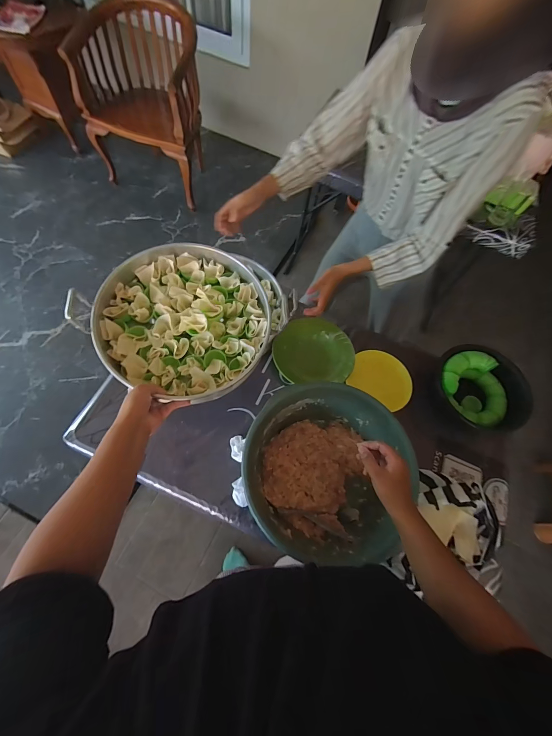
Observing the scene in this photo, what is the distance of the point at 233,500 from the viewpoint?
26.77 inches

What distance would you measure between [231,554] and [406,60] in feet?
5.11

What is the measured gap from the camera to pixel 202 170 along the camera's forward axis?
7.306 ft

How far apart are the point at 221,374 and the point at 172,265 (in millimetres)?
271

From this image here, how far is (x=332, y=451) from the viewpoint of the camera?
0.72 m

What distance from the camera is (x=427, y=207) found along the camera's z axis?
71.7 centimetres

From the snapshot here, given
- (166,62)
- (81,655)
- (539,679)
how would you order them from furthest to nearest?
(166,62)
(539,679)
(81,655)

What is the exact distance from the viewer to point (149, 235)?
1955mm

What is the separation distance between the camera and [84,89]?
169.3 centimetres

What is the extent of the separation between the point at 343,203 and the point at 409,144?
1.56m

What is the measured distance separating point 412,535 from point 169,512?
1110mm

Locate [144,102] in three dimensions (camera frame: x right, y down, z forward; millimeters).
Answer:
(-836, -1689, 1959)

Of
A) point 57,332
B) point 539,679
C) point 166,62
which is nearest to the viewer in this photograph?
point 539,679

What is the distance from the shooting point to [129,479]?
44.1 cm

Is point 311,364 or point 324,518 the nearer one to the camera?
point 324,518

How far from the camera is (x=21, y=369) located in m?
1.50

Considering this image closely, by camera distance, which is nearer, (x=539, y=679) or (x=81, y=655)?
(x=81, y=655)

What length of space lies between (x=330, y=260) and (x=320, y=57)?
155.9 cm

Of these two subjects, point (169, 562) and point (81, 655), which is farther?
point (169, 562)

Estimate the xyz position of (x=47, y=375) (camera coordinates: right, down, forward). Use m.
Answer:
(-1.107, 0.037, 1.489)

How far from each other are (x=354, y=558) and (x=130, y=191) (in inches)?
97.39

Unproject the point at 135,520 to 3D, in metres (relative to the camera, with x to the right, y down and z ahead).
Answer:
(-0.567, 0.617, 1.240)

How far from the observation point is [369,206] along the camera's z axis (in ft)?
2.97
